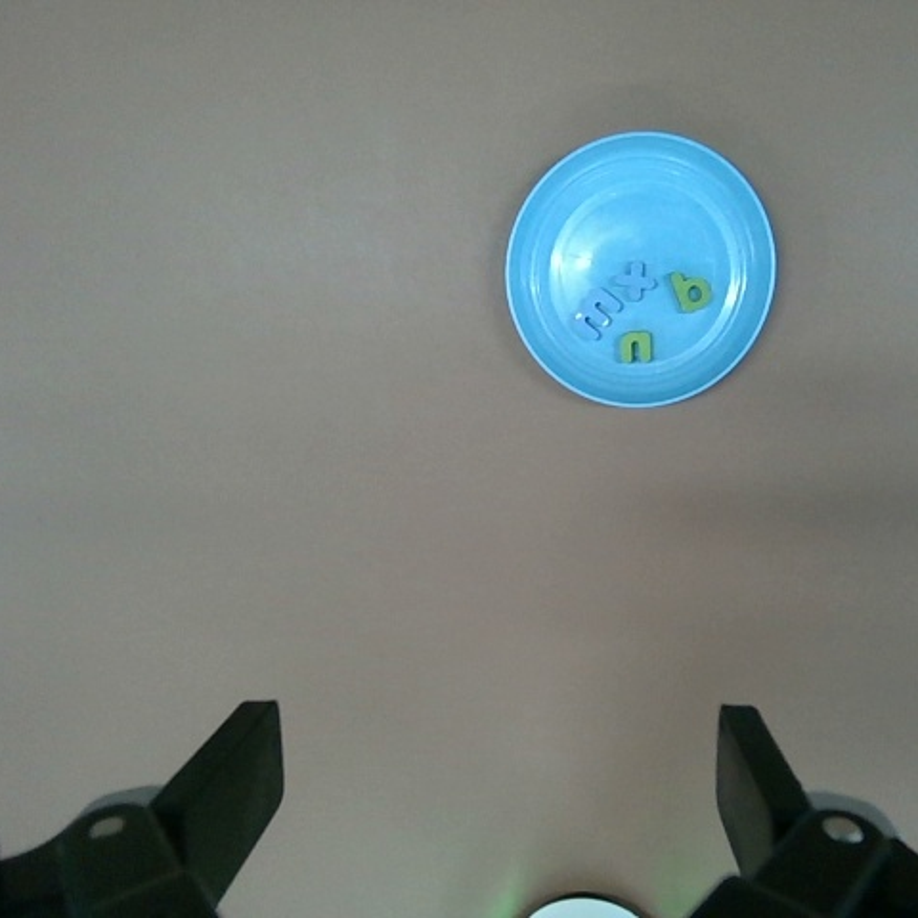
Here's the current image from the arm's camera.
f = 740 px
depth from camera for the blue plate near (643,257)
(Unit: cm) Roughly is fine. Approximately 57 cm.
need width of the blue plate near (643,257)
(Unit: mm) Approximately 198 mm.
